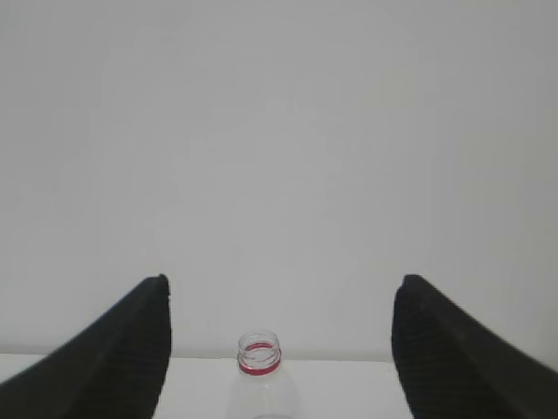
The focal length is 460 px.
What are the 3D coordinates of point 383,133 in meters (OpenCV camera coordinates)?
(0.120, -0.088, 0.524)

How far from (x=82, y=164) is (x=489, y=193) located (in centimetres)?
49.3

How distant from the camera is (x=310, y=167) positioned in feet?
1.798

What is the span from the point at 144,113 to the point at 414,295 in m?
0.496

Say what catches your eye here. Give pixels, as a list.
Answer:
- uncapped Nongfu Spring water bottle (260, 390)

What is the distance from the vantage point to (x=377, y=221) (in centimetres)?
56.6

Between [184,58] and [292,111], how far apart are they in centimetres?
13.5

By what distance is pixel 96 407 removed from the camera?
0.078m

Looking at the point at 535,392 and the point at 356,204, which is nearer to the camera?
the point at 535,392

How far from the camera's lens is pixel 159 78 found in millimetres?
526

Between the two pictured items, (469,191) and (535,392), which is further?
(469,191)

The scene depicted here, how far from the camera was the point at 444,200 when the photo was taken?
0.546 metres

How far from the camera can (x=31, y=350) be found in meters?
0.701

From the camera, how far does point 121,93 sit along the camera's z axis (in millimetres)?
537

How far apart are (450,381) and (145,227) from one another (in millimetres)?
555

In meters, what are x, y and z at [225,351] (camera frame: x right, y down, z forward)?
(-0.076, 0.203, 0.667)

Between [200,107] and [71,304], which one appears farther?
[71,304]

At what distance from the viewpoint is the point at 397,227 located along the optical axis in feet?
1.857
